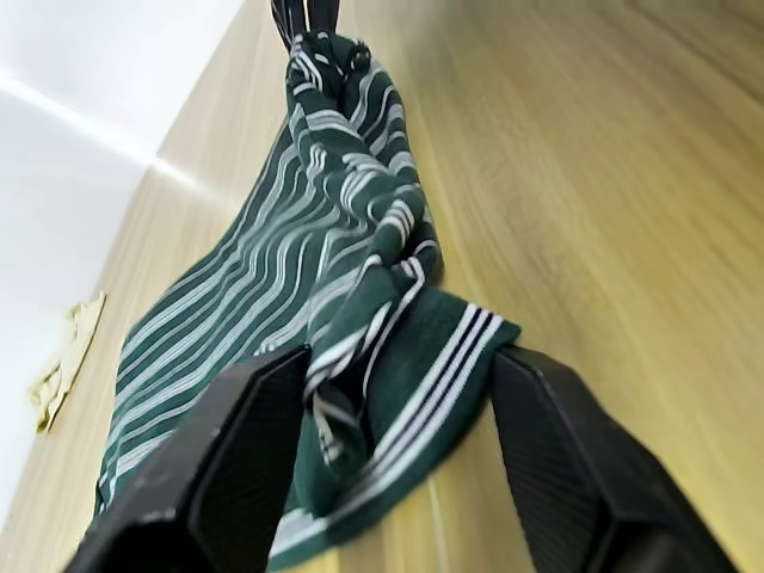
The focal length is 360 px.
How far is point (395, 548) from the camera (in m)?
0.105
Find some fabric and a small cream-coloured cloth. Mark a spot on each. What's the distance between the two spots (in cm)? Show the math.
Fabric: pixel (373, 262), depth ≈ 10.9 cm
Small cream-coloured cloth: pixel (49, 393), depth ≈ 47.7 cm
Gap in the image plane ≈ 46.2 cm
Depth gap = 47.7 − 10.9 = 36.8 cm
Straight-line distance = √(gap in the image plane² + depth gap²) = √(46.2² + 36.8²) = 59.1 cm
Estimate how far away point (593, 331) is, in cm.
9.5
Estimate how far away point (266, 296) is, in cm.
19.1
